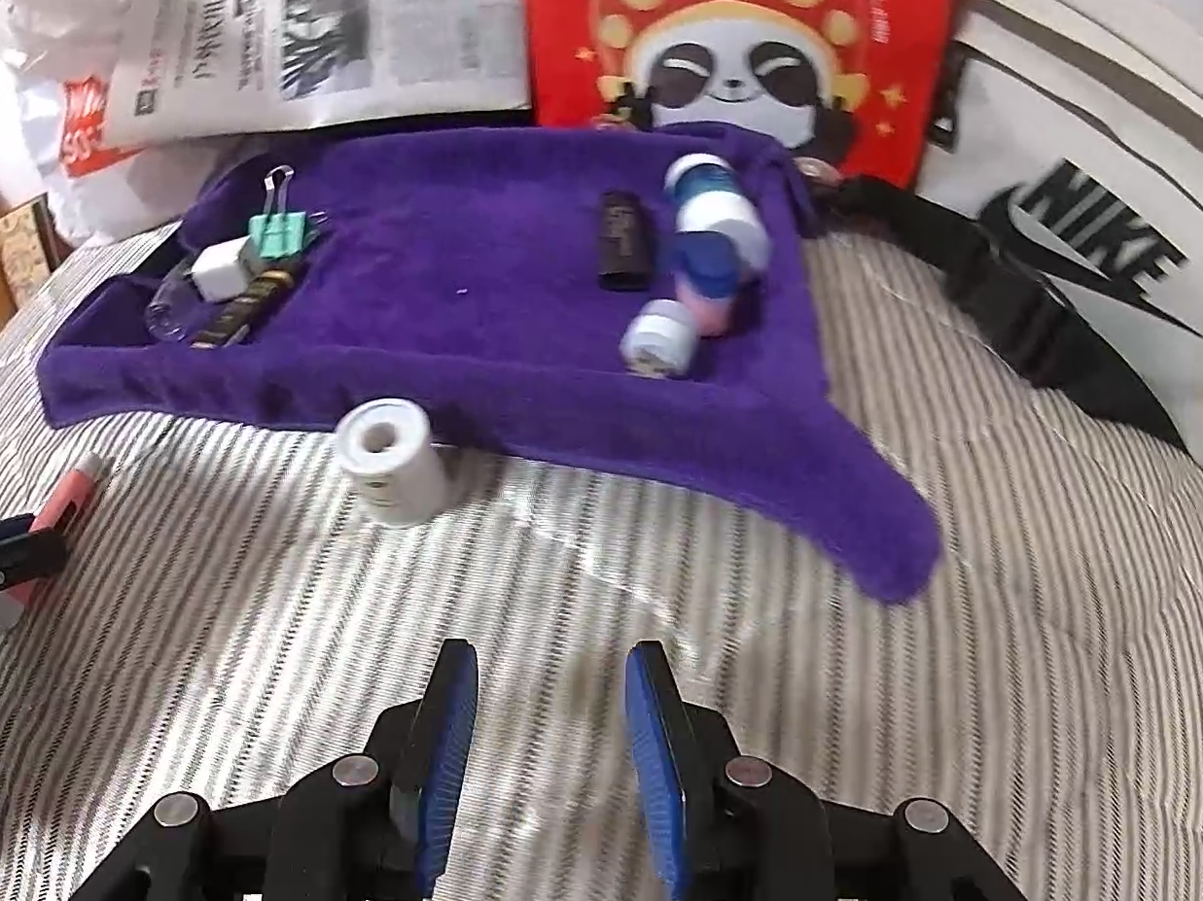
(1) Check the length of the white roll at 384,452. In cm, please.
Solution: 4.0
(2) Would the white roll at 384,452 go between two walls 5 cm apart? (Y/N)
Solution: Y
